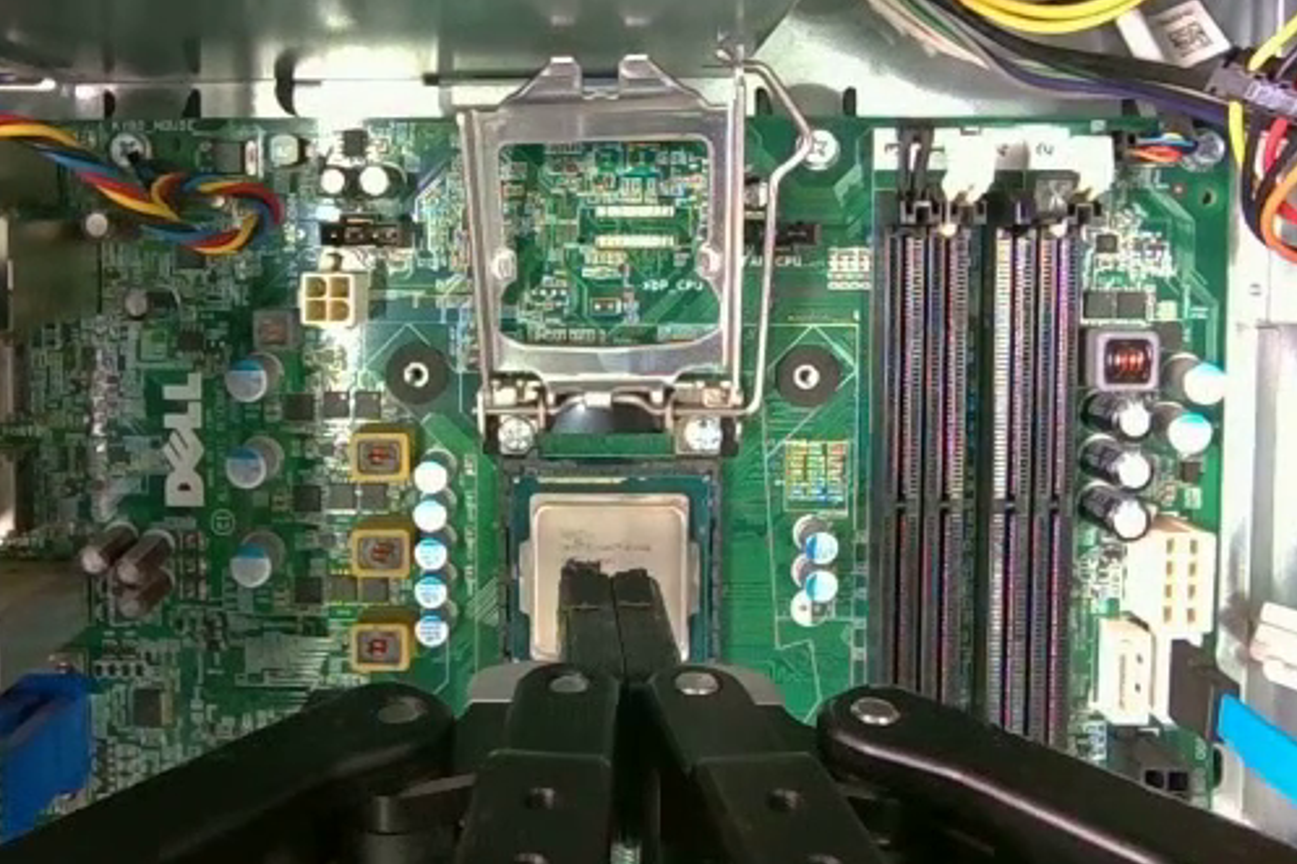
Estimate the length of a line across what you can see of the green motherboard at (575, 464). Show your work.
Physical size ~ 20.2 cm
Endpoints: (27, 464), (1076, 464)
Size in the image = 1076 - 27 = 1049 px
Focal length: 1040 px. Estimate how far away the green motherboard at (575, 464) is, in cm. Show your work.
Distance from the camera = focal length * physical size / size in the image = 1040 * 20.2 / 1049 = 20.0 cm
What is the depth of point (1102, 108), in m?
0.202
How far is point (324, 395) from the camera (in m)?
0.200
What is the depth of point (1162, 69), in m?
0.185
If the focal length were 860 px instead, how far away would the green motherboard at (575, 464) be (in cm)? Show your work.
Distance from the camera = focal length * physical size / size in the image = 860 * 20.2 / 1049 = 16.6 cm
